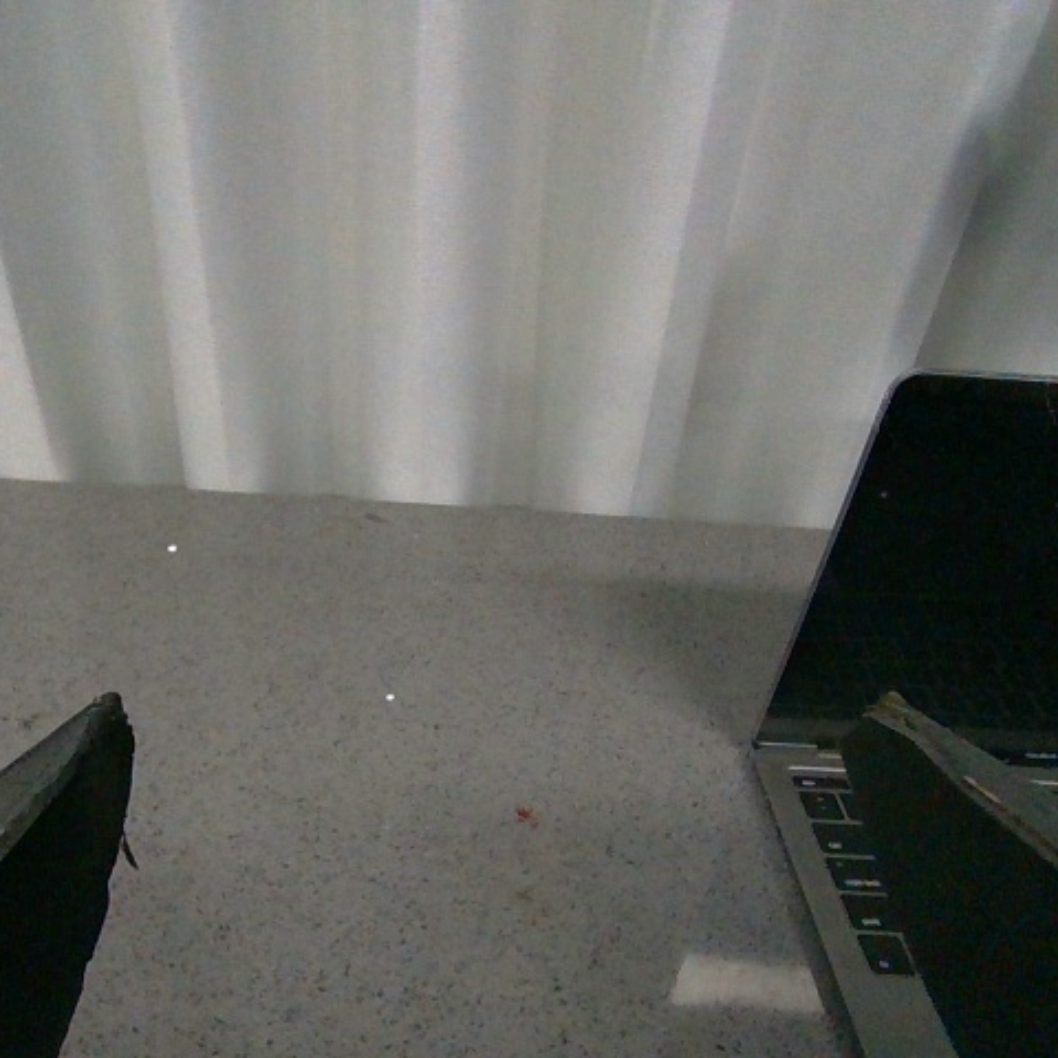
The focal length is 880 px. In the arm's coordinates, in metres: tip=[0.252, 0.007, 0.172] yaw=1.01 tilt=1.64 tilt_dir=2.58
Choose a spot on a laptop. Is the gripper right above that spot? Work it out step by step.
Laptop: at (964, 596)
Going straight down, the gripper lands: below the picture
Offset right in the picture ≈ 0.224 m
Offset up in the picture ≈ 0.234 m
Picture right, in the arm's axes = (cos(yaw), sin(yaw)) = (cos(1.01), sin(1.01)) = (0.532, 0.847)
Picture up, in the arm's axes = (-sin(yaw), cos(yaw)) = (-0.847, 0.532)
Move = offset right · picture right + offset up · picture up = 0.224 · (0.532, 0.847) + 0.234 · (-0.847, 0.532) = (-0.079, 0.314) m
Goal = tip + move = (0.252, 0.007) + (-0.079, 0.314) = (0.173, 0.321) m
Distance to move = √((-0.079)² + 0.314²) = 0.324 m
Lined up (within 0.02 m)? 0.324 ≥ 0.02, so no
